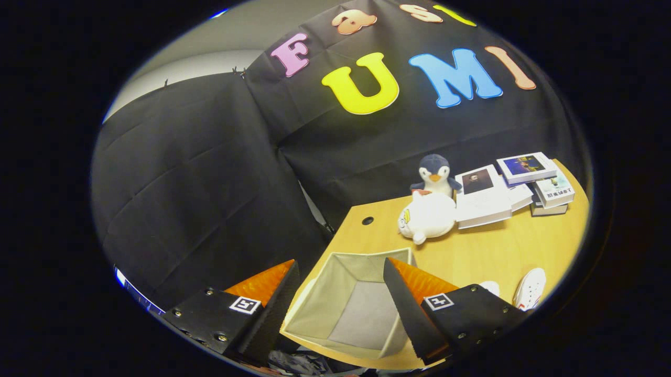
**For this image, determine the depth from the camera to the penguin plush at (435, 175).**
48.1 cm

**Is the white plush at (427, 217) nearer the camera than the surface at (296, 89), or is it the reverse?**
the white plush at (427, 217)

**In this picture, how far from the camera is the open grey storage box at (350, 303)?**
37.3 cm

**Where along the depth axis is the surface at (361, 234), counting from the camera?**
67.2 cm

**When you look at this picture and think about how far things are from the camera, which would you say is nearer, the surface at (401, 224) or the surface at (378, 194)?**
the surface at (401, 224)

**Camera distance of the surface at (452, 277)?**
30.9 cm

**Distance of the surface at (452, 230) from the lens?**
44.3 cm

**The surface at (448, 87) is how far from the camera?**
45.5 cm

